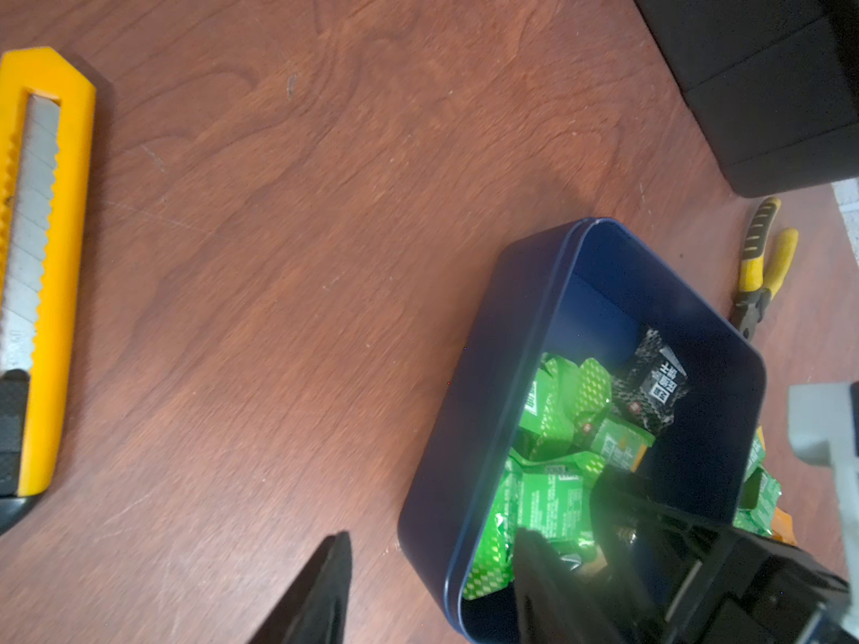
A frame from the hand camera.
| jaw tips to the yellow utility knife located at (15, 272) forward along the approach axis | 5.3 centimetres |
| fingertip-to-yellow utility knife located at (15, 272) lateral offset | 13.8 centimetres to the left |
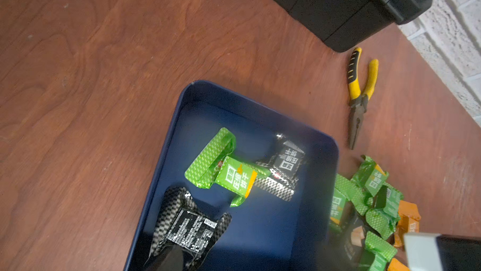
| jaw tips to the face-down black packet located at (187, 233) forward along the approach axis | 6.3 centimetres |
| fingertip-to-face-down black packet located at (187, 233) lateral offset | 6.5 centimetres to the left |
